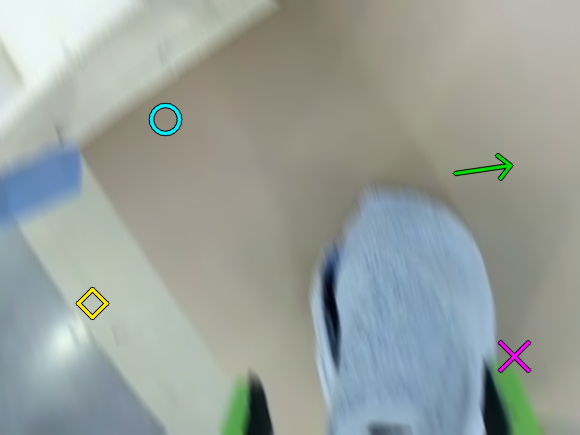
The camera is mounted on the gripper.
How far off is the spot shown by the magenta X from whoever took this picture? approx. 297 millimeters
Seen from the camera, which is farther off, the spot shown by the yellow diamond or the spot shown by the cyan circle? the spot shown by the yellow diamond
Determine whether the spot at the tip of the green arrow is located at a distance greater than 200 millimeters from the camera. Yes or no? yes
